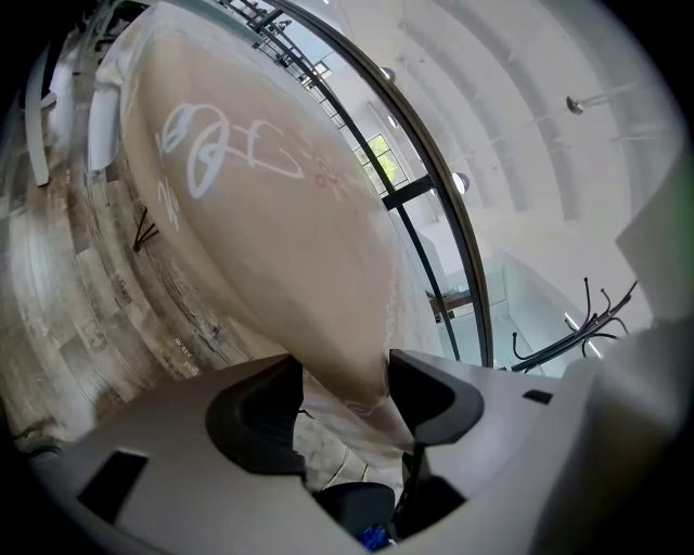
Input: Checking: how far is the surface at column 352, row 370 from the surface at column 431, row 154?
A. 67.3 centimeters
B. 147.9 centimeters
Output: A
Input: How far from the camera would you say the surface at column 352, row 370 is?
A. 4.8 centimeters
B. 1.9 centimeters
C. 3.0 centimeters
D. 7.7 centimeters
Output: D
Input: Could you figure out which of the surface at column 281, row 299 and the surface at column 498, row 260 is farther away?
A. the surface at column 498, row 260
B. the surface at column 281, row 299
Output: A
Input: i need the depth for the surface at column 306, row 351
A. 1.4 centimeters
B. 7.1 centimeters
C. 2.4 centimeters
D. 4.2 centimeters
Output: B
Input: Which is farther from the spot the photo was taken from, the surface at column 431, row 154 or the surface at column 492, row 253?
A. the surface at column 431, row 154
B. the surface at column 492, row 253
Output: B
